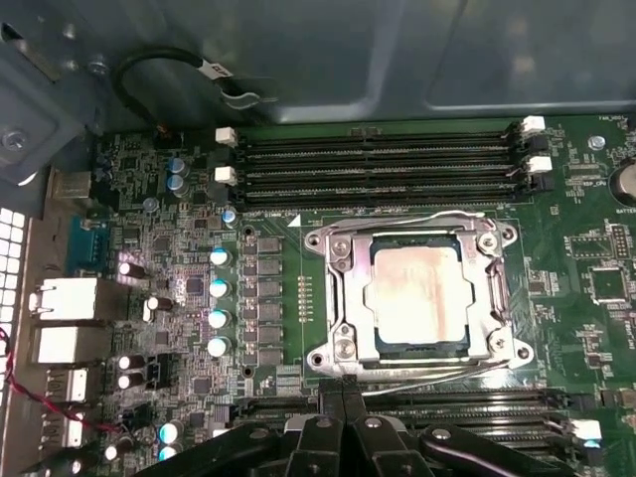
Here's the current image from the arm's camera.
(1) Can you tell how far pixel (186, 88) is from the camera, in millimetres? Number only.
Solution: 175
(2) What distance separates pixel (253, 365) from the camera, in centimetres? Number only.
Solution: 18.0
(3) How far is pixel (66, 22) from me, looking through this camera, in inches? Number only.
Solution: 5.3
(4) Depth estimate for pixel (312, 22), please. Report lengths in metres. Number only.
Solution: 0.143
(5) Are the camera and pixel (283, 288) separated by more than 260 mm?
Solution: No.
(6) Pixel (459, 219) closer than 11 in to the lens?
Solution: Yes.
